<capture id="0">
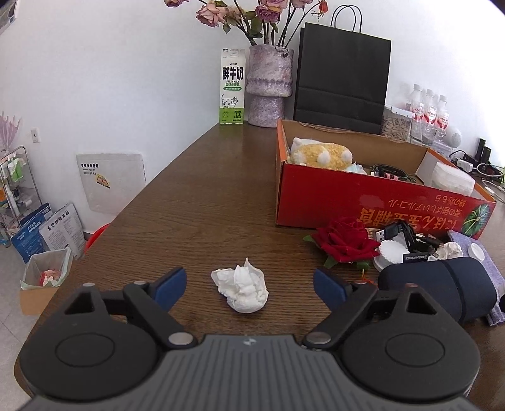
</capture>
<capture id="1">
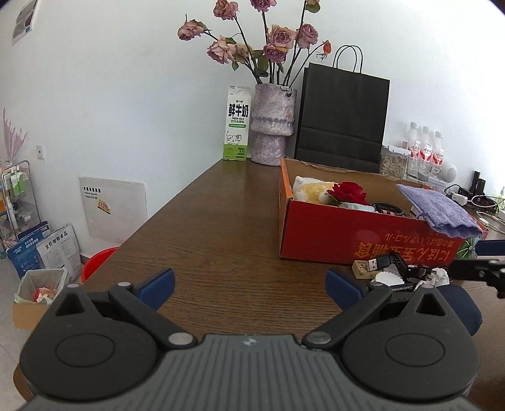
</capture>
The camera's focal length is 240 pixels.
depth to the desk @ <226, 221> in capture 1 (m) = 0.34
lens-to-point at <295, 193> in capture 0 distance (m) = 0.22
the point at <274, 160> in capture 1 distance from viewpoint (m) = 0.68
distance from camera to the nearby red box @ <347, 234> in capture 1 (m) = 0.24
